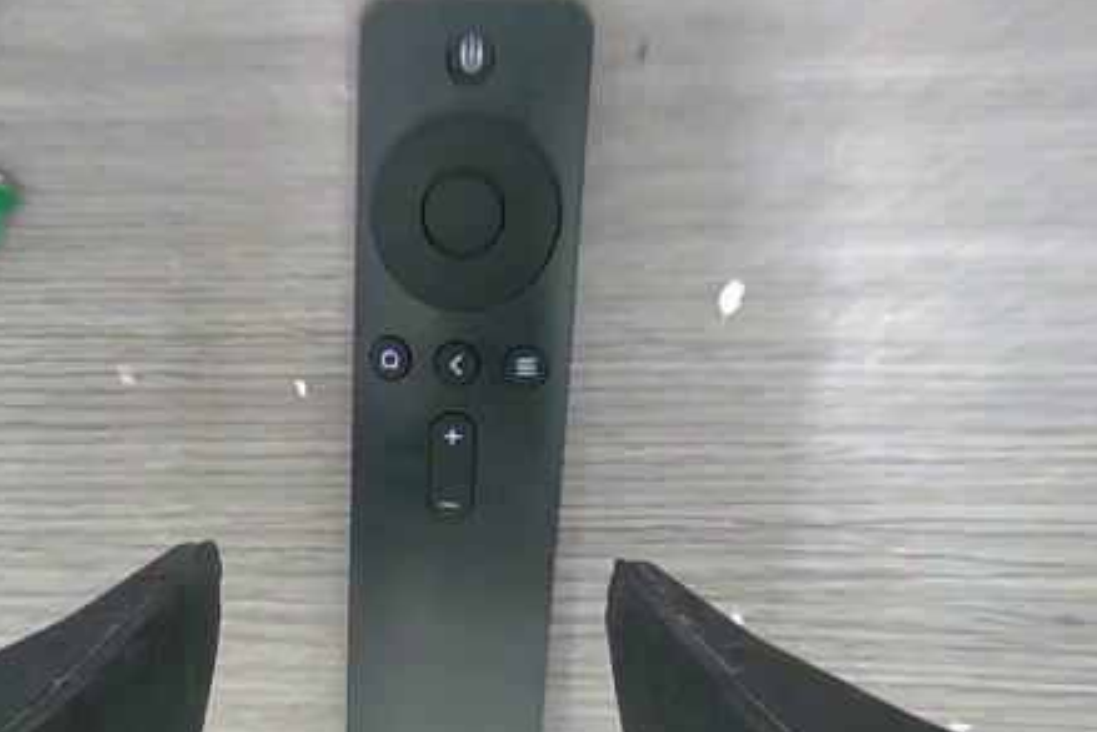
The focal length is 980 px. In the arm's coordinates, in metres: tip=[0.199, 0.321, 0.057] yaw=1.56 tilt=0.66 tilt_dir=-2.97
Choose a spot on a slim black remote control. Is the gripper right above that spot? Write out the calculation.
Slim black remote control: pixel (471, 83)
Spot straight below the gripper: (435, 529)
Gap right in the picture: about 0.005 m
Gap up in the picture: about 0.075 m
Picture right, in the arm's axes = (cos(yaw), sin(yaw)) = (cos(1.56), sin(1.56)) = (0.011, 1.000)
Picture up, in the arm's axes = (-sin(yaw), cos(yaw)) = (-1.000, 0.011)
Move = gap right * picture right + gap up * picture up = 0.005 * (0.011, 1.000) + 0.075 * (-1.000, 0.011) = (-0.075, 0.006) m
Goal = tip + move = (0.199, 0.321) + (-0.075, 0.006) = (0.124, 0.327) m
Distance to move = sqrt((-0.075)^2 + 0.006^2) = 0.075 m
Lined up (within 0.02 m)? 0.075 >= 0.02, so no
